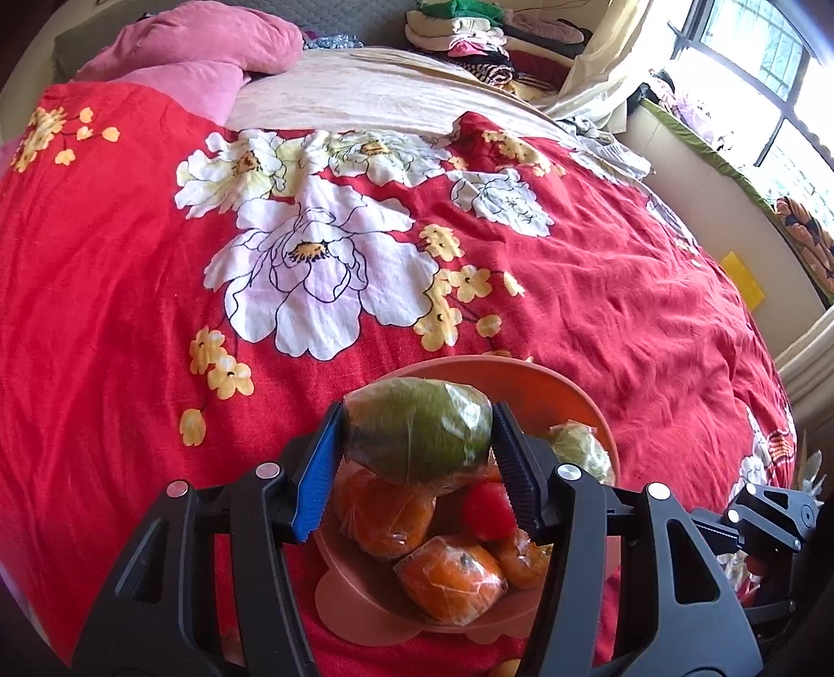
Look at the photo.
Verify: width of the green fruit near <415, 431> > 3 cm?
yep

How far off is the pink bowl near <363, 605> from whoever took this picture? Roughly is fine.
9 cm

